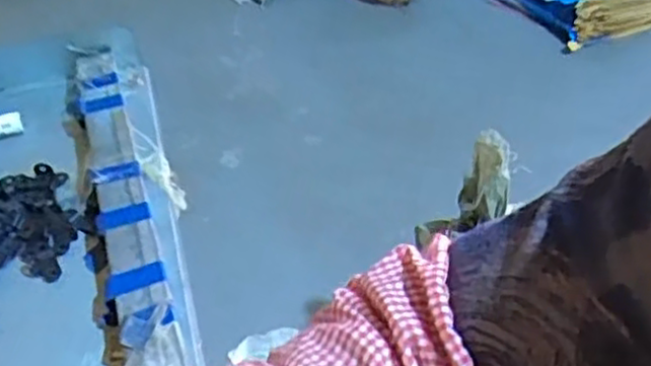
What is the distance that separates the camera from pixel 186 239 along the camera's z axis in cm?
185.1

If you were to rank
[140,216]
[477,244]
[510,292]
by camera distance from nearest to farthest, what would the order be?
[510,292] → [477,244] → [140,216]

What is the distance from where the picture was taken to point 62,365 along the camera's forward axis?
41.6 centimetres

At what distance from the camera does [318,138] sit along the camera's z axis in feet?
6.327

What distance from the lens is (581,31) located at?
197.0cm

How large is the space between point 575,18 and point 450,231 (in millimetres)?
1131

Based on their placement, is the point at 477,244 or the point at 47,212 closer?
the point at 477,244

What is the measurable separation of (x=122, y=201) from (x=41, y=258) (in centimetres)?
6.0

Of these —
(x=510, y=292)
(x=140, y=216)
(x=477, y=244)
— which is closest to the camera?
(x=510, y=292)

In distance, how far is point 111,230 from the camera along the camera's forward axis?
0.461m

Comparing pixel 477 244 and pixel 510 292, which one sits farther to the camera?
pixel 477 244

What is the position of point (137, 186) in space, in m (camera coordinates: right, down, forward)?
(-0.120, 0.003, 0.488)

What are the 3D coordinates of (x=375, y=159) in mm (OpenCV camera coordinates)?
(137, -60, 1960)

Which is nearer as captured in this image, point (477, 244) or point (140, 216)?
point (477, 244)

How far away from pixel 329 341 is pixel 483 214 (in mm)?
711

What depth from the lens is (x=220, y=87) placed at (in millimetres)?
1877

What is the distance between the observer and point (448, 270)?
1.054ft

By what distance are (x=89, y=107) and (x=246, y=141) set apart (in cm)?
129.7

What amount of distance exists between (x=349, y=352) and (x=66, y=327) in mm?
199

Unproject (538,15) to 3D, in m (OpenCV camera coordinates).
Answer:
(0.625, -0.485, 2.135)

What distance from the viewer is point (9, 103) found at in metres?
0.616

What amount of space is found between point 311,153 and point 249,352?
2.917 feet

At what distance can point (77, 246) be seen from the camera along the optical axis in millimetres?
483
